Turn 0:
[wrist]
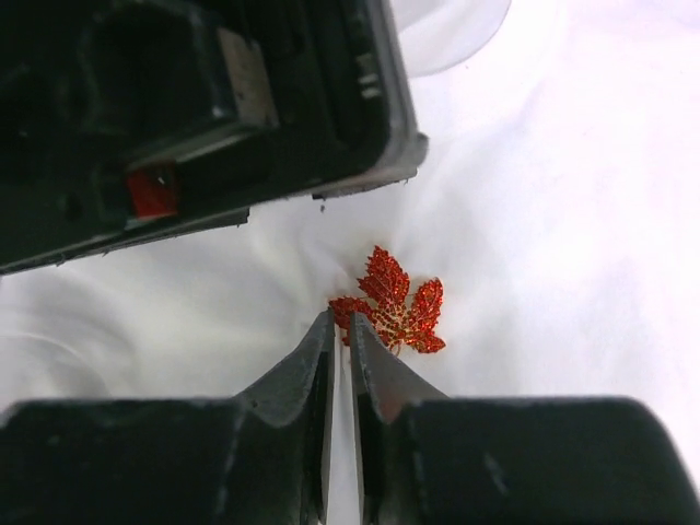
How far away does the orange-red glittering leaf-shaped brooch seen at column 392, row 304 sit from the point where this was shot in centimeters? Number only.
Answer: 16.9
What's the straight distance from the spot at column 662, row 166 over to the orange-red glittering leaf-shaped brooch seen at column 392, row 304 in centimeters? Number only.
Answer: 14.2
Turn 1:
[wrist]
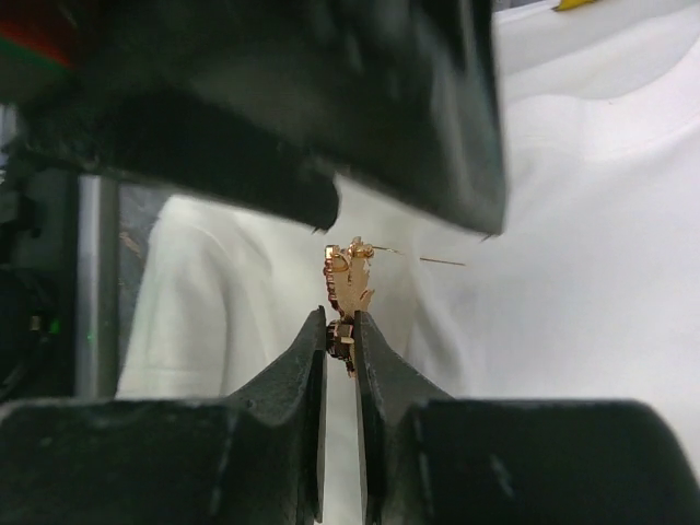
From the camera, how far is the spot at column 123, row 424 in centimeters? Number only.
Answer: 3.3
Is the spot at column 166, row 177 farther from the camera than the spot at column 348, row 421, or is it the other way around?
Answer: spot at column 348, row 421
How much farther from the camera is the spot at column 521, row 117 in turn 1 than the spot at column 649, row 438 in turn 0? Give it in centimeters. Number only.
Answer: 15.7
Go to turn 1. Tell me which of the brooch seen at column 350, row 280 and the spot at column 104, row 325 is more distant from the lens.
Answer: spot at column 104, row 325
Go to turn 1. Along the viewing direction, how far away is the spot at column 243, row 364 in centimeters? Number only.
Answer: 17.6
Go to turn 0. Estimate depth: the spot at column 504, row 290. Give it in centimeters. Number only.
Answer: 17.8
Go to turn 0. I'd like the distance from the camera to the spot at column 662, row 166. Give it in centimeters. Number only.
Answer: 19.3
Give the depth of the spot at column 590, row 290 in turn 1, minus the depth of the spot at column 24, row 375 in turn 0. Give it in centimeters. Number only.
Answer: 3.0
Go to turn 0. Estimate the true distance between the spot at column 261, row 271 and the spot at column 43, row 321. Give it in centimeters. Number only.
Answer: 7.5
